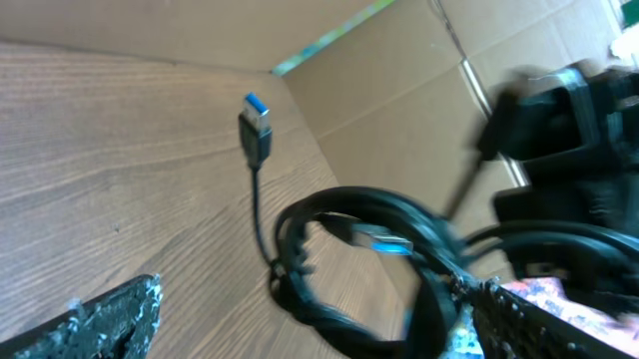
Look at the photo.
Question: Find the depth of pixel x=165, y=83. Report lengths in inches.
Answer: 19.7 in

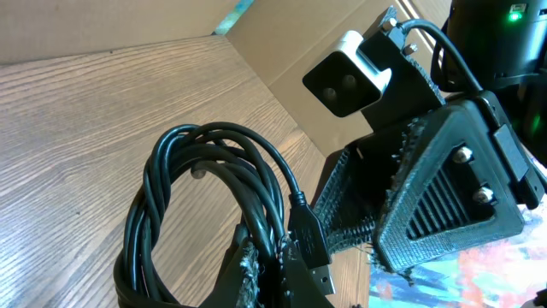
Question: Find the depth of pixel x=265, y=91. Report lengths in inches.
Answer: 34.6 in

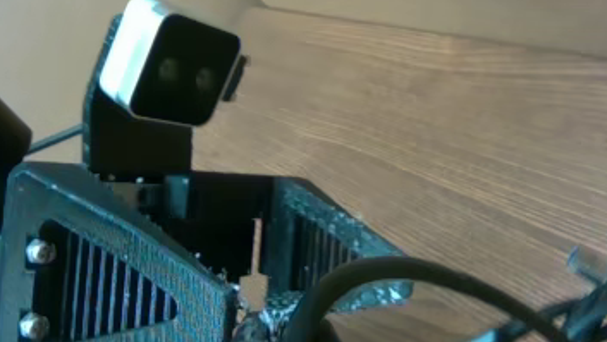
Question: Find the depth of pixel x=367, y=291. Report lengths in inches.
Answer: 8.4 in

